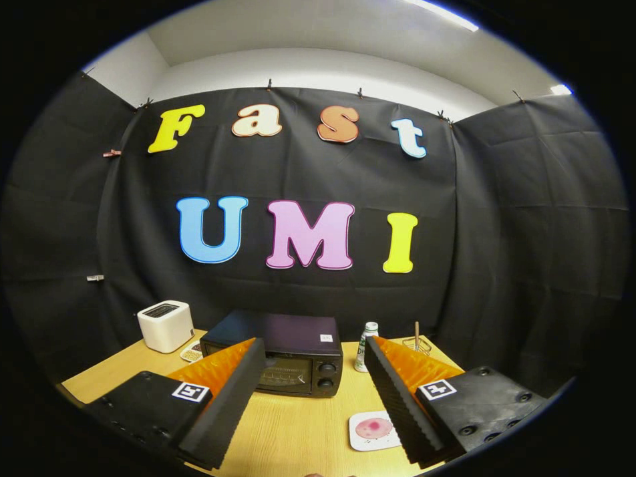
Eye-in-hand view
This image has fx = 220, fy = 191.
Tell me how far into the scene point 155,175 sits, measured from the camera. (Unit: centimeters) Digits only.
80.2
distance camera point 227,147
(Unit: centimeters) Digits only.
85.7
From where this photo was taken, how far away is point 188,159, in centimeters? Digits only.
82.8
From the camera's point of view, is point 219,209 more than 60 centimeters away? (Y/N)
Y
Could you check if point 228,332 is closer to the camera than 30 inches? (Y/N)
Y
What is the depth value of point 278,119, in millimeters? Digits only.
895
